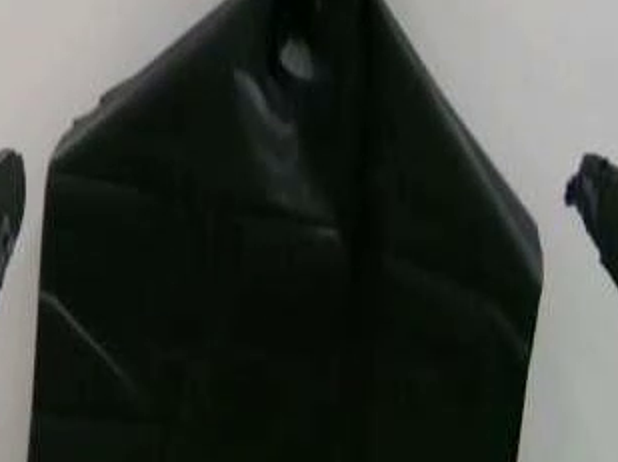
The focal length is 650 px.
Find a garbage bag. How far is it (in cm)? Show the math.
Location: (289, 285)
Opposite edges: (47, 200), (536, 234)
Apparent span = √((536 - 47)² + (234 - 200)²) = 490 px
True span ≈ 28.7 cm
Depth = focal length × true span / apparent span = 650 × 28.7 / 490 = 38.1 cm
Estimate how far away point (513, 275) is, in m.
0.35
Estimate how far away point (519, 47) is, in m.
0.38
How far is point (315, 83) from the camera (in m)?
0.39
